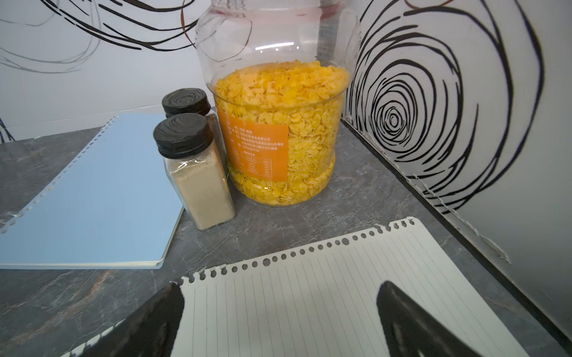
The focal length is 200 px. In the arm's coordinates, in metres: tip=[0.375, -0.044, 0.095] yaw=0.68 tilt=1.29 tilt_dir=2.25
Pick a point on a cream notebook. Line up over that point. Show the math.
Cream notebook: at (289, 303)
Where the gripper would land: (280, 337)
Gap right in the picture ≈ 0.006 m
Gap up in the picture ≈ 0.022 m
Picture right, in the arm's axes = (cos(yaw), sin(yaw)) = (cos(0.68), sin(0.68)) = (0.778, 0.629)
Picture up, in the arm's axes = (-sin(yaw), cos(yaw)) = (-0.629, 0.778)
Move = gap right × picture right + gap up × picture up = 0.006 × (0.778, 0.629) + 0.022 × (-0.629, 0.778) = (-0.009, 0.021) m
New position = tip + move = (0.375, -0.044) + (-0.009, 0.021) = (0.366, -0.023) m
Length of the move = √((-0.009)² + 0.021²) = 0.023 m
Lined up already (within 0.02 m)? 0.023 ≥ 0.02, so no
